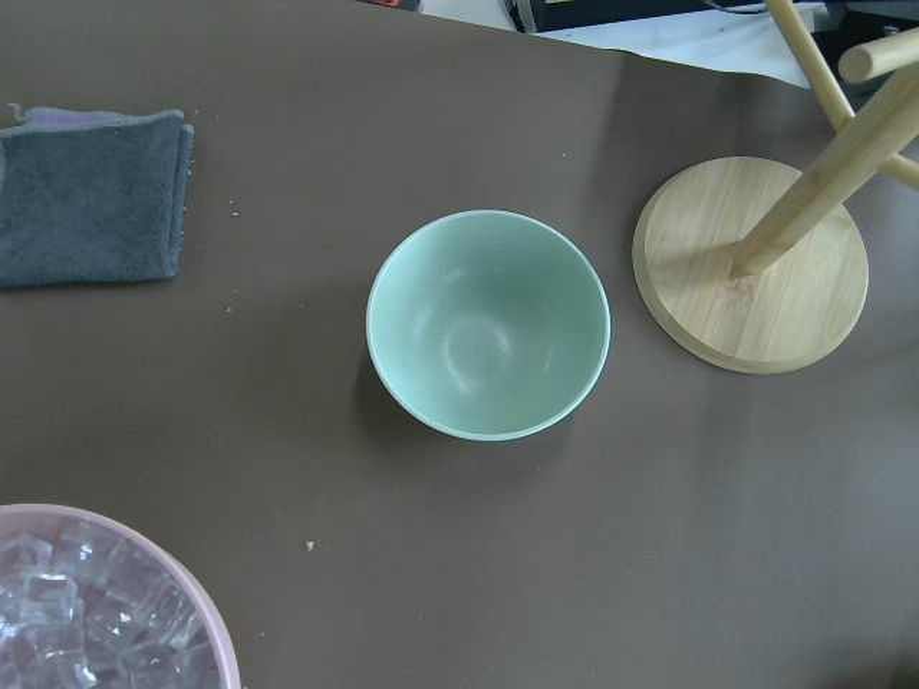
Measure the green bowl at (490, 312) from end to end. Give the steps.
Physical size ≈ 13.4 cm
Endpoints: (403, 241), (572, 409)
Size in the image = sqrt((572 - 403)^2 + (409 - 241)^2) = 238 px
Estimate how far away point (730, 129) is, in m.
0.470
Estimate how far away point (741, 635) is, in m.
0.372
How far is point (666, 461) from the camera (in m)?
0.401
